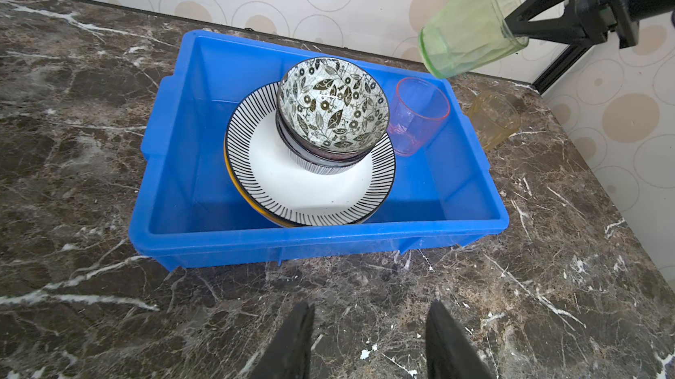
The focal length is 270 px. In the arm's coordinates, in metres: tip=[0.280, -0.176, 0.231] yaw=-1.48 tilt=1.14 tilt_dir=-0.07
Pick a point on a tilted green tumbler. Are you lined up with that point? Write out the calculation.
Tilted green tumbler: pixel (471, 27)
Spot straight below the gripper: (287, 365)
Gap right in the picture: about 0.113 m
Gap up in the picture: about 0.254 m
Picture right, in the arm's axes = (cos(yaw), sin(yaw)) = (cos(-1.48), sin(-1.48)) = (0.091, -0.996)
Picture up, in the arm's axes = (-sin(yaw), cos(yaw)) = (0.996, 0.091)
Move = gap right * picture right + gap up * picture up = 0.113 * (0.091, -0.996) + 0.254 * (0.996, 0.091) = (0.263, -0.089) m
Target = tip + move = (0.280, -0.176) + (0.263, -0.089) = (0.543, -0.265) m
Distance to move = sqrt(0.263^2 + (-0.089)^2) = 0.278 m
Lined up (within 0.02 m)? 0.278 >= 0.02, so no
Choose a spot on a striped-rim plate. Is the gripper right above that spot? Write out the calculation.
Striped-rim plate: pixel (311, 182)
Spot straight below the gripper: (287, 365)
Gap right in the picture: about -0.005 m (measured in the arm's xy plane; from this camera angle, the point appears right of the landing spot)
Gap up in the picture: about 0.171 m
Picture right, in the arm's axes = (cos(yaw), sin(yaw)) = (cos(-1.48), sin(-1.48)) = (0.091, -0.996)
Picture up, in the arm's axes = (-sin(yaw), cos(yaw)) = (0.996, 0.091)
Move = gap right * picture right + gap up * picture up = -0.005 * (0.091, -0.996) + 0.171 * (0.996, 0.091) = (0.170, 0.021) m
Target = tip + move = (0.280, -0.176) + (0.170, 0.021) = (0.450, -0.155) m
Distance to move = sqrt(0.170^2 + 0.021^2) = 0.171 m
Lined up (within 0.02 m)? 0.171 >= 0.02, so no
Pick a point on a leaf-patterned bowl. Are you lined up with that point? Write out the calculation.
Leaf-patterned bowl: pixel (334, 107)
Spot straight below the gripper: (287, 365)
Gap right in the picture: about 0.005 m
Gap up in the picture: about 0.241 m
Picture right, in the arm's axes = (cos(yaw), sin(yaw)) = (cos(-1.48), sin(-1.48)) = (0.091, -0.996)
Picture up, in the arm's axes = (-sin(yaw), cos(yaw)) = (0.996, 0.091)
Move = gap right * picture right + gap up * picture up = 0.005 * (0.091, -0.996) + 0.241 * (0.996, 0.091) = (0.240, 0.017) m
Target = tip + move = (0.280, -0.176) + (0.240, 0.017) = (0.520, -0.159) m
Distance to move = sqrt(0.240^2 + 0.017^2) = 0.241 m
Lined up (within 0.02 m)? 0.241 >= 0.02, so no
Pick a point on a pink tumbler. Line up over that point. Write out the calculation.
Pink tumbler: pixel (418, 117)
Spot straight below the gripper: (287, 365)
Gap right in the picture: about 0.117 m
Gap up in the picture: about 0.251 m
Picture right, in the arm's axes = (cos(yaw), sin(yaw)) = (cos(-1.48), sin(-1.48)) = (0.091, -0.996)
Picture up, in the arm's axes = (-sin(yaw), cos(yaw)) = (0.996, 0.091)
Move = gap right * picture right + gap up * picture up = 0.117 * (0.091, -0.996) + 0.251 * (0.996, 0.091) = (0.261, -0.094) m
Target = tip + move = (0.280, -0.176) + (0.261, -0.094) = (0.541, -0.270) m
Distance to move = sqrt(0.261^2 + (-0.094)^2) = 0.277 m
Lined up before the move (within 0.02 m)? 0.277 >= 0.02, so no
